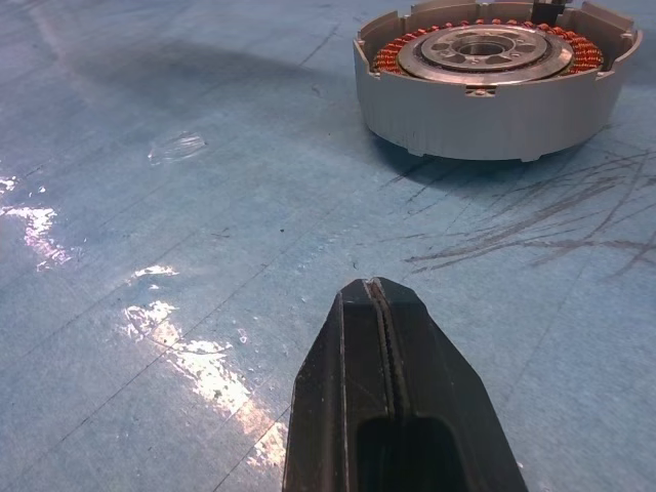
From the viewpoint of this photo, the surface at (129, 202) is 7.4 in away.
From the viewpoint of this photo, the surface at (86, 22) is 16.8 in away.
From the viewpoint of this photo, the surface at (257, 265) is 5.9 in away.
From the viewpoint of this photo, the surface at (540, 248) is 5.4 in away.
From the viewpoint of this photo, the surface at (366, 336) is 2.9 in away.
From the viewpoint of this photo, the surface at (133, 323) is 5.5 in away.
